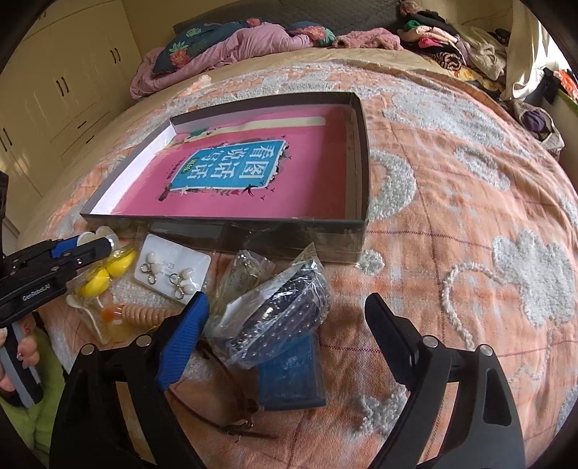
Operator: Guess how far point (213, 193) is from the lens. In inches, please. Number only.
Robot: 7.8
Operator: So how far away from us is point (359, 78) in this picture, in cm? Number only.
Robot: 40.4
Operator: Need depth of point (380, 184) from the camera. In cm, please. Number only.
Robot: 17.0
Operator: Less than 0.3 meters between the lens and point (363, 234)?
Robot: Yes.
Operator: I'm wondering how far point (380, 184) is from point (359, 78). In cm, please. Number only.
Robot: 41.4
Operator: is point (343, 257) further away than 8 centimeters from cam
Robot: Yes.
